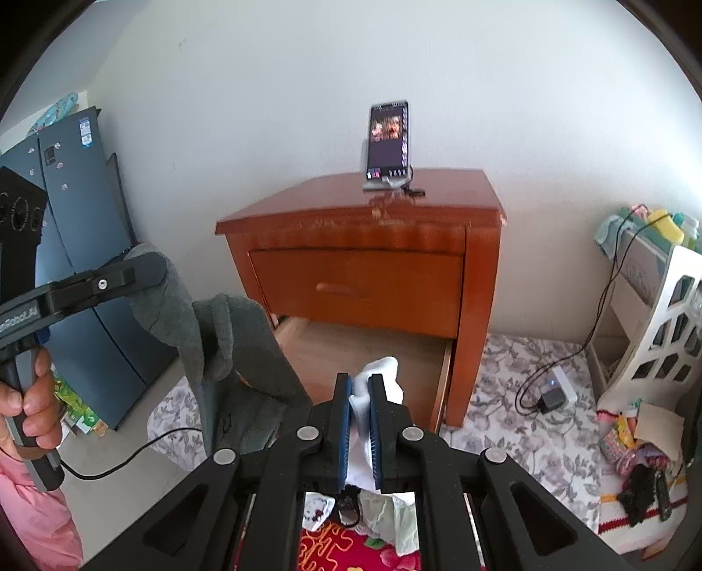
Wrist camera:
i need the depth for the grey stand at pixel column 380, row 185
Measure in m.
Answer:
0.403
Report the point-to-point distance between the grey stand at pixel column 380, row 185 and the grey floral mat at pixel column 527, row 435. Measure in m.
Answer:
0.606
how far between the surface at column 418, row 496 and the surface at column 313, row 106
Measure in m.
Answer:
0.816
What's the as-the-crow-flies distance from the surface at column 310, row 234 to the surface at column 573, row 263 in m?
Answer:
0.681
